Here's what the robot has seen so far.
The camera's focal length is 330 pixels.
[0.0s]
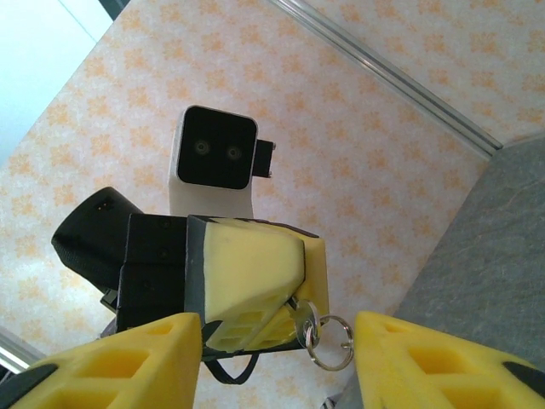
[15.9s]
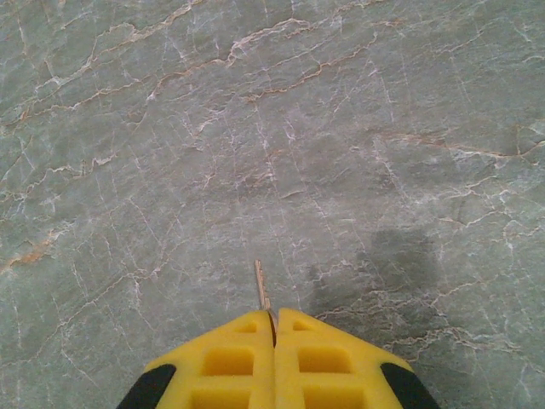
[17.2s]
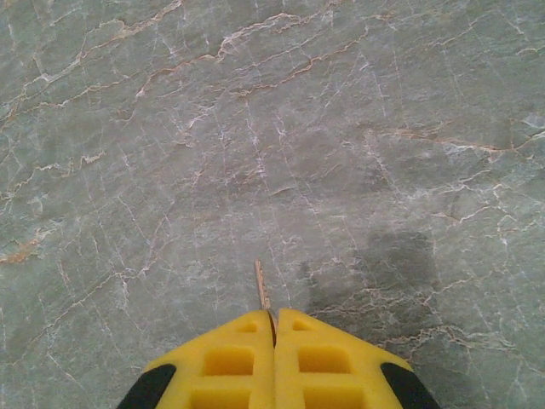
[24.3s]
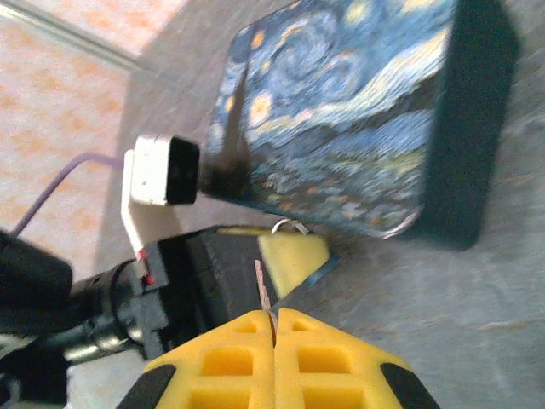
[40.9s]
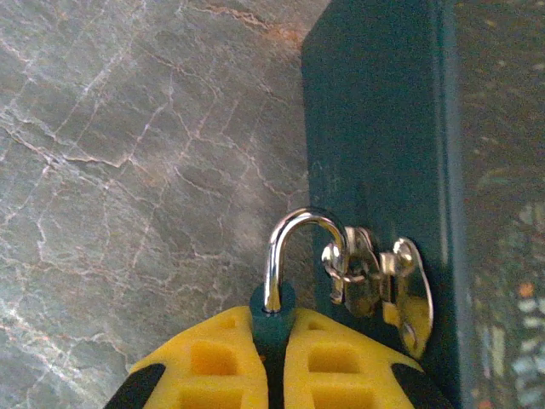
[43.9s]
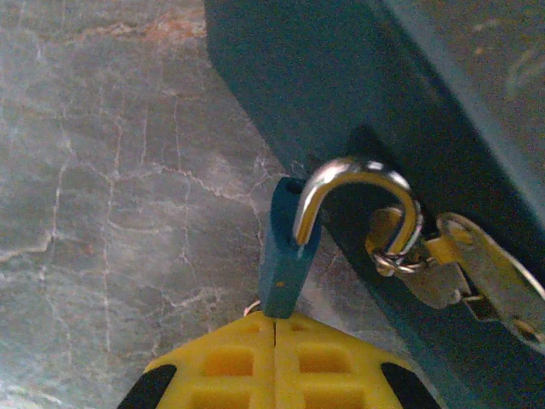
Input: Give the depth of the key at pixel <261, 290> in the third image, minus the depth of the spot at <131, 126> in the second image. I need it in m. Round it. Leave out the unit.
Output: -0.04
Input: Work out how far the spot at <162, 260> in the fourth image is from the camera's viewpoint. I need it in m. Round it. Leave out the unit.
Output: 0.17
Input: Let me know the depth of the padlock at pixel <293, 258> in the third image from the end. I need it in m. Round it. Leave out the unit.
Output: 0.18
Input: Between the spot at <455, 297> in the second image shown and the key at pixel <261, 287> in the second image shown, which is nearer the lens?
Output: spot at <455, 297> in the second image shown
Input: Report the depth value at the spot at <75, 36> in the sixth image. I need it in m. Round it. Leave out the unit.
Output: 0.10
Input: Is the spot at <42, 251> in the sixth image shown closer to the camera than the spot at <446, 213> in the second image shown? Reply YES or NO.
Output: YES
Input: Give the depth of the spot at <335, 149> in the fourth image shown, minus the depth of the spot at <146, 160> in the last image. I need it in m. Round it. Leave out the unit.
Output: 0.05
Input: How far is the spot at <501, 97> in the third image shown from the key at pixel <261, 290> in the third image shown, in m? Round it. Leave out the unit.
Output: 0.11
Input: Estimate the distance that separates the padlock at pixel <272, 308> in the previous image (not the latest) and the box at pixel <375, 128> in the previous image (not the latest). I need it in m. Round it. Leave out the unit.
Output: 0.05
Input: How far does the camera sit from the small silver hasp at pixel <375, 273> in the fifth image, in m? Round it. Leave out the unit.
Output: 0.08
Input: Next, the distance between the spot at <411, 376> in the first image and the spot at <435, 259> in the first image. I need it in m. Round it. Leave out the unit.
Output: 0.75
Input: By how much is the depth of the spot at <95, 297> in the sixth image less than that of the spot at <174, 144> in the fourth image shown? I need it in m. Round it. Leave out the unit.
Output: 0.10
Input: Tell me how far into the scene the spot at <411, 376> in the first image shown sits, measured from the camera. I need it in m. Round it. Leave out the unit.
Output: 0.06
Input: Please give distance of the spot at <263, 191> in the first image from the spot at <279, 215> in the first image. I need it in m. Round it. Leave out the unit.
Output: 0.07
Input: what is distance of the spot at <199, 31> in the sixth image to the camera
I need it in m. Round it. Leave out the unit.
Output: 0.11
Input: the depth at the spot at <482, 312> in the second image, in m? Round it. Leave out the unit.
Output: 0.11
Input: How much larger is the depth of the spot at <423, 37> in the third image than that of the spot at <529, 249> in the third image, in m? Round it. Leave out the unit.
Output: 0.02
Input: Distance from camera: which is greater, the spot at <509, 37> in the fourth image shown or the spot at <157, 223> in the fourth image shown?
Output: spot at <157, 223> in the fourth image shown
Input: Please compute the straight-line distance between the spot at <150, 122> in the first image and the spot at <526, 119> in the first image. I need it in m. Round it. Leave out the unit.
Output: 0.83
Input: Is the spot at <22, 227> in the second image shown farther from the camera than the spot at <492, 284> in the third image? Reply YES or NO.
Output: YES
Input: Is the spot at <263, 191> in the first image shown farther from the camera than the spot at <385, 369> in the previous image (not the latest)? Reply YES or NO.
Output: YES
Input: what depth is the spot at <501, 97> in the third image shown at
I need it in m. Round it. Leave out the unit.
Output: 0.12
